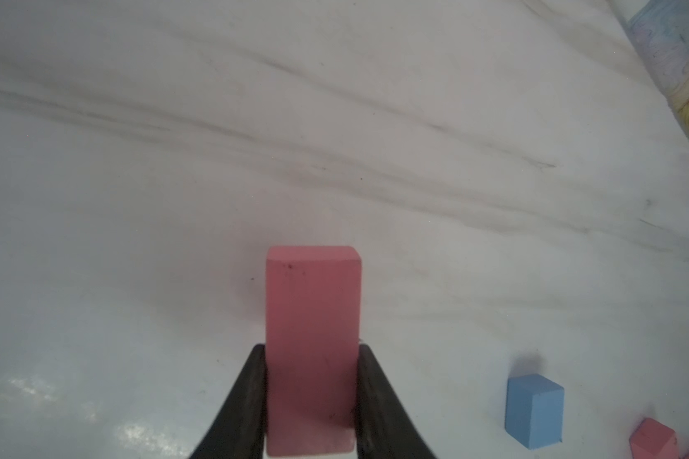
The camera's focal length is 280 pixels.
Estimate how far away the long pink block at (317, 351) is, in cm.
8.1
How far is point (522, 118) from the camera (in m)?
0.17
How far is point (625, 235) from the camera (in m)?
0.21
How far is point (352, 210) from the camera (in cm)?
13.4
